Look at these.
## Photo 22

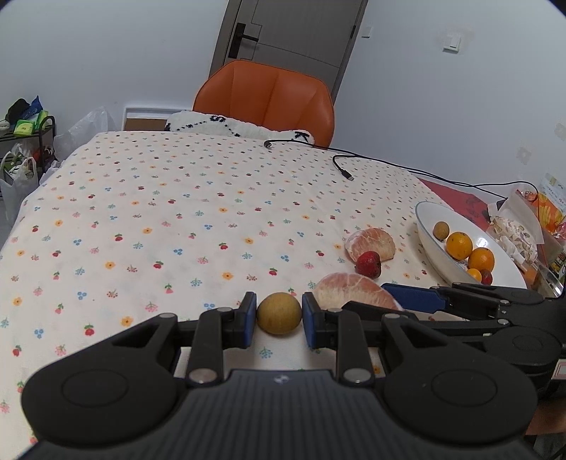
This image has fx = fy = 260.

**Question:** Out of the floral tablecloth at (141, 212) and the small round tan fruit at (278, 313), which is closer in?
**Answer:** It looks like the small round tan fruit is nearer.

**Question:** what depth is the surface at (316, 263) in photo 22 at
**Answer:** The surface at (316, 263) in photo 22 sits about 232 mm away.

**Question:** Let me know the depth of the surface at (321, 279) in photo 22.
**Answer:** Looks like 203 mm.

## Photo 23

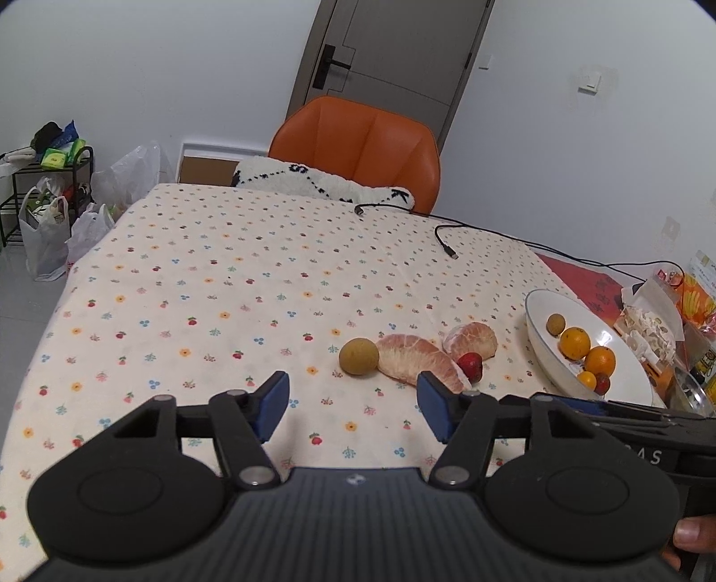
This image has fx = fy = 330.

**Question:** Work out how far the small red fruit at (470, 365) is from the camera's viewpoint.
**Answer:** Somewhere near 252 mm.

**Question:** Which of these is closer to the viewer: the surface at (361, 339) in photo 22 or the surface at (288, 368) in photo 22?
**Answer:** The surface at (361, 339) in photo 22, it seems.

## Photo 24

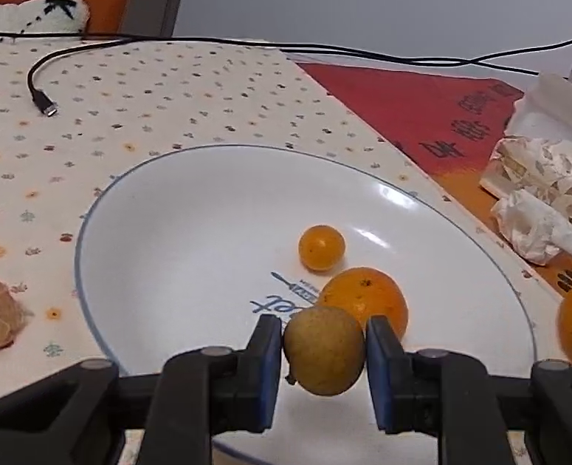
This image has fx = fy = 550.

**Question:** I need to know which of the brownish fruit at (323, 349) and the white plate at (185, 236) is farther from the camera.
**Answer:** The more distant is the white plate.

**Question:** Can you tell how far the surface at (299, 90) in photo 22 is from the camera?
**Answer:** Its depth is about 823 mm.

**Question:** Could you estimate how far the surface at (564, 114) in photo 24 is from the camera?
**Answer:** Somewhere near 392 mm.

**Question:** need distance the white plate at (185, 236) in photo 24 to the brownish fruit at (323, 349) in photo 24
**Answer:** Around 146 mm.

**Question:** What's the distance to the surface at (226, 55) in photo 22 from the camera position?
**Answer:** Close to 1285 mm.

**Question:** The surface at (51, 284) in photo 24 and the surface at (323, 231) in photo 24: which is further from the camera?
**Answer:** The more distant is the surface at (323, 231) in photo 24.

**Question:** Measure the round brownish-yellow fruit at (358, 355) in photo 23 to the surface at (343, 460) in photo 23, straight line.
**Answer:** Around 76 mm.

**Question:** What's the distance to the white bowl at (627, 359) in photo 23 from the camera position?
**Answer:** Close to 328 mm.

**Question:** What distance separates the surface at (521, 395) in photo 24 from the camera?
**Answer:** 93 mm.

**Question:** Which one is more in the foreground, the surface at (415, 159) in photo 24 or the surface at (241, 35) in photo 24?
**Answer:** The surface at (415, 159) in photo 24 is closer to the camera.

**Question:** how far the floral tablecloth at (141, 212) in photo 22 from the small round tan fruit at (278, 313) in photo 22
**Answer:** 160 mm

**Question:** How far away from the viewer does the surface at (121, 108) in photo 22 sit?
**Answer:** Looks like 1258 mm.

